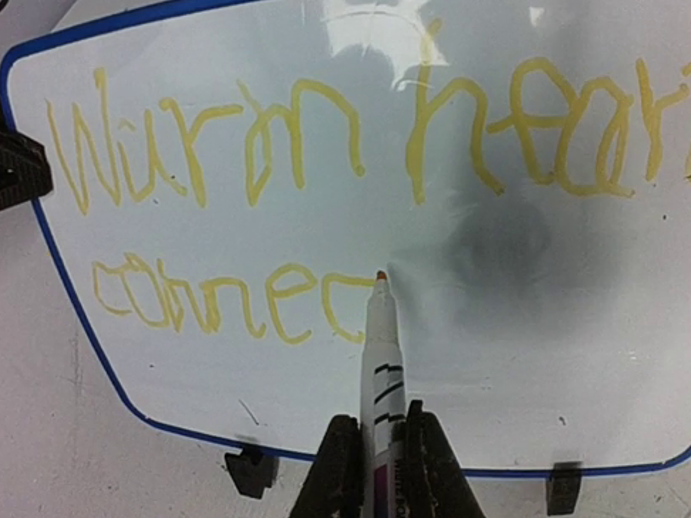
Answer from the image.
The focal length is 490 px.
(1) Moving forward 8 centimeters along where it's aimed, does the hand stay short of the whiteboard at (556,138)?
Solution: no
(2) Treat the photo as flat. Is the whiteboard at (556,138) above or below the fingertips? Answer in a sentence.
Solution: The whiteboard at (556,138) appears above the fingertips in the photo.
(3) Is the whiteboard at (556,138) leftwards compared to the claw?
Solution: no
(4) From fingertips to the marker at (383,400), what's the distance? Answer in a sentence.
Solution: Right now, the marker at (383,400) is 0.8 centimeters from the gripper tips.
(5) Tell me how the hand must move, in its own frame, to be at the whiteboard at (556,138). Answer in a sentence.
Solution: In the end effector's own frame, reaching the whiteboard at (556,138) takes a move of 4.7 centimeters to the right, 4.1 centimeters up and 6.3 centimeters forward.
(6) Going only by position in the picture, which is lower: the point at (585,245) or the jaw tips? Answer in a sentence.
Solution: The jaw tips are lower in the picture.
